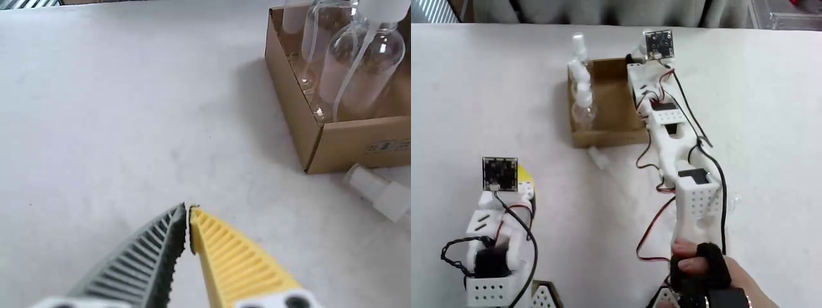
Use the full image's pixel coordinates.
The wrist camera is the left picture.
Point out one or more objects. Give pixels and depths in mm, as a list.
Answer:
- loose bottle (379, 187): 242 mm

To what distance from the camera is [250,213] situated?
253mm

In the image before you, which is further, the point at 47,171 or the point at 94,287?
the point at 47,171

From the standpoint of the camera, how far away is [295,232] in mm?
240

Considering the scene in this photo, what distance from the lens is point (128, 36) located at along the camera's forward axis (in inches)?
17.68

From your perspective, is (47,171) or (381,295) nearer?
(381,295)

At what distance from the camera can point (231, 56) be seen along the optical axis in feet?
1.29

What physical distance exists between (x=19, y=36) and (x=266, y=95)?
0.43 meters

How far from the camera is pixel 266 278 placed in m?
0.09

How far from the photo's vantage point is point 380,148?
254mm

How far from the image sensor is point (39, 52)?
0.45 meters

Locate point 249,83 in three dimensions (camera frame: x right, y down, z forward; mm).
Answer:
(53, -90, 357)

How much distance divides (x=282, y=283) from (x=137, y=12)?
0.52m

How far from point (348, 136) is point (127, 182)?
20.4 cm

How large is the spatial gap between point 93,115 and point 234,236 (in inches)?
11.40

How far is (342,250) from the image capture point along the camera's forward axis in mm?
228

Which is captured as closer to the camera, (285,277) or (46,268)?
(285,277)

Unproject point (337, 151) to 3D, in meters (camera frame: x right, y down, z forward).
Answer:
(0.114, -0.004, 0.252)
